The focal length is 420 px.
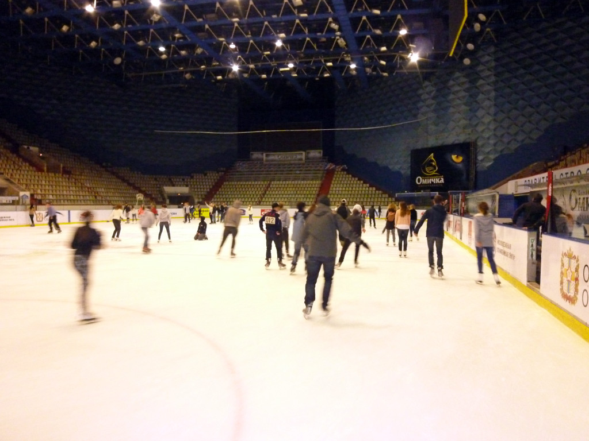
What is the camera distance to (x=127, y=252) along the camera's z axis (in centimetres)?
1098

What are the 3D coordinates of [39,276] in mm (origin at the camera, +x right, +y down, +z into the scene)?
(-4472, 985, 7457)

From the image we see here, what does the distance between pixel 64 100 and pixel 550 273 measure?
29871mm

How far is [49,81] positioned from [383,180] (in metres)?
22.8

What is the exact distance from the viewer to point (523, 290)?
6.39 metres

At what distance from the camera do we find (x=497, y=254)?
347 inches

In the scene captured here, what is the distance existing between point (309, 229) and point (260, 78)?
27576 mm

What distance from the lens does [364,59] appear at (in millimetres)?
24438

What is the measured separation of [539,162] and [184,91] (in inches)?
949

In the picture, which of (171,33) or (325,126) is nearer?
(171,33)

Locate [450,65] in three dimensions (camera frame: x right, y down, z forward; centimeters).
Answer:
(914, -914, 2494)

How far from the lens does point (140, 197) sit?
27328 mm

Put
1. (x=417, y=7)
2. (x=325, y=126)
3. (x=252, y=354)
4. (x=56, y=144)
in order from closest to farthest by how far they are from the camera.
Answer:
1. (x=252, y=354)
2. (x=417, y=7)
3. (x=56, y=144)
4. (x=325, y=126)

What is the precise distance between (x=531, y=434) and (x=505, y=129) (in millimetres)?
23518

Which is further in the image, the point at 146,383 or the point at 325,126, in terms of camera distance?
the point at 325,126

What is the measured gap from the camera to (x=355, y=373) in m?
3.25

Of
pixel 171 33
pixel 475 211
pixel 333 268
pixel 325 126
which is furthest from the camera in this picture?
pixel 325 126

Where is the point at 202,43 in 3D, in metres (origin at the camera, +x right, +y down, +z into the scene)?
(-4.81, -9.24, 22.11)

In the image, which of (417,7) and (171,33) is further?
(171,33)

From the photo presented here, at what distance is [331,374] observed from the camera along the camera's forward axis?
324 cm

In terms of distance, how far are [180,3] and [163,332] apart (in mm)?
17509

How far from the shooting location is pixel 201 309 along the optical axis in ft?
17.2

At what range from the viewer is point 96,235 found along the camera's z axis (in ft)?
15.4
